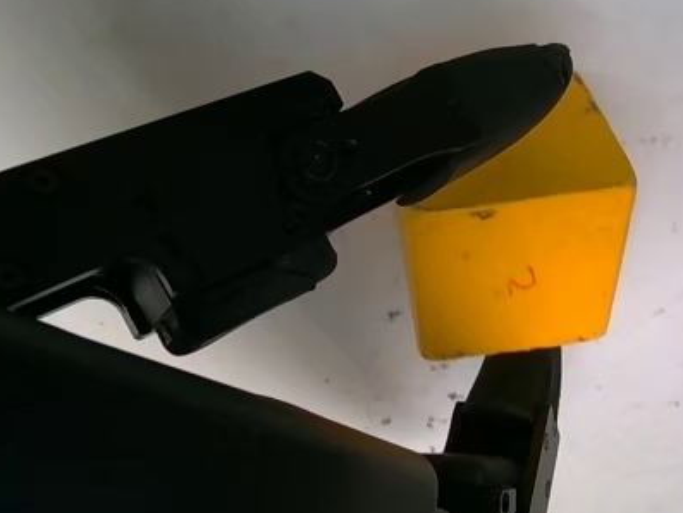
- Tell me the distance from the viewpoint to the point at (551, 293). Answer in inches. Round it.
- 5 inches
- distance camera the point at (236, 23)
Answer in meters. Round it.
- 0.15 meters
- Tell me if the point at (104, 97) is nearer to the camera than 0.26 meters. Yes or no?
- yes
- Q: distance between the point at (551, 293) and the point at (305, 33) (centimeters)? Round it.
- 8 centimeters
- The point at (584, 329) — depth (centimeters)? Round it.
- 14 centimeters
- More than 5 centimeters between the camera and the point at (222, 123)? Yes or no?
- yes
